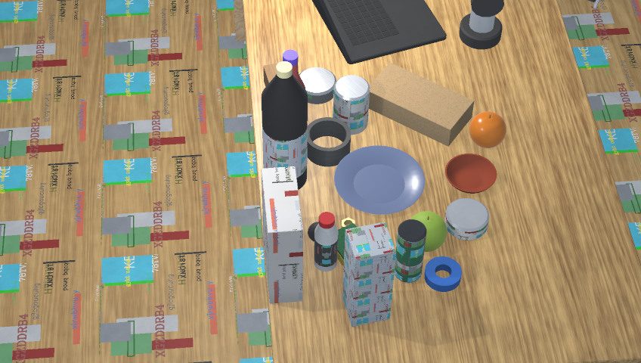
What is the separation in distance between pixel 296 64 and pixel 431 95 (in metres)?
0.332

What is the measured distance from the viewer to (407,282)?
2482mm

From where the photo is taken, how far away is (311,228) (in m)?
2.525

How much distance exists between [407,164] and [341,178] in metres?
0.141

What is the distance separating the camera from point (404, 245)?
2402mm

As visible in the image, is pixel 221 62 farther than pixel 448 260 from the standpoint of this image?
Yes

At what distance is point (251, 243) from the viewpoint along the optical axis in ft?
10.954

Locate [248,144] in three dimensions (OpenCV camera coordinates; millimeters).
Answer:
(-197, -100, 3561)

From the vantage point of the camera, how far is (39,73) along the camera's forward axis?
3.727m

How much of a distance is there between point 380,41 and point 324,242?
646 millimetres

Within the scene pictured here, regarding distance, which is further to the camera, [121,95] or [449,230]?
[121,95]

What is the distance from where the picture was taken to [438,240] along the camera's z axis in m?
2.492

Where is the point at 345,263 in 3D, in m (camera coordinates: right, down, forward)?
(0.045, 0.149, 2.369)

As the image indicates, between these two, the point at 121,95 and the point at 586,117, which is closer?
the point at 586,117

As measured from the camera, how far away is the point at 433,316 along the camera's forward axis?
243.8 centimetres

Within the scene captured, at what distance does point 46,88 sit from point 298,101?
1.441 meters

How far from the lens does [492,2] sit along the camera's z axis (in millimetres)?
2808
